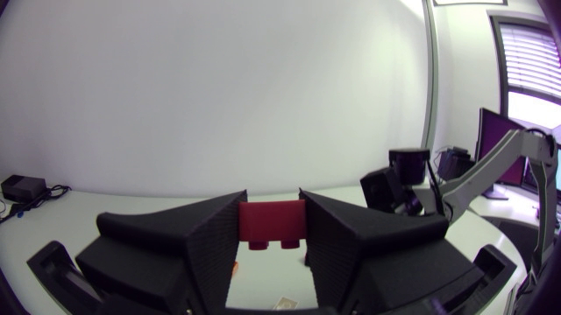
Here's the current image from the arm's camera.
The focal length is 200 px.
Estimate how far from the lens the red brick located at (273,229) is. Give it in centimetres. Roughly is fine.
9cm
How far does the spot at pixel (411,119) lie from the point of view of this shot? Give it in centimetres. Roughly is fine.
103cm
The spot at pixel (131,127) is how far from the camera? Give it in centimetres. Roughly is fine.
52cm
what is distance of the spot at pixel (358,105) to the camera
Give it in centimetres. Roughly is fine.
84cm
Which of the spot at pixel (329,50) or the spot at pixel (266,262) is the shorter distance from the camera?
the spot at pixel (266,262)
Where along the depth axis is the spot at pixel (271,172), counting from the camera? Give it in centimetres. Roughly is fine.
74cm
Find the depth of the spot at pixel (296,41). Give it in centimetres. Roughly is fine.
67cm
